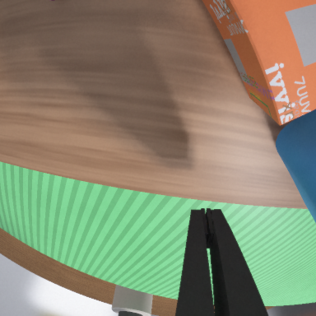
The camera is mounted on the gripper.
[request] distance camera the box near (280, 53)
(Unit: inches) No need to be exact.
[reply] The camera sees the box near (280, 53) at a depth of 2 in.
[request] distance camera the surface at (308, 127)
(Unit: inches) No need to be exact.
[reply] The camera sees the surface at (308, 127) at a depth of 4 in.
[request] distance camera the surface at (196, 2)
(Unit: inches) No need to be exact.
[reply] The camera sees the surface at (196, 2) at a depth of 3 in.
[request] distance camera the surface at (74, 263)
(Unit: inches) No need to be exact.
[reply] The camera sees the surface at (74, 263) at a depth of 10 in.
[request] distance camera the surface at (44, 90)
(Unit: inches) No need to be exact.
[reply] The camera sees the surface at (44, 90) at a depth of 5 in.
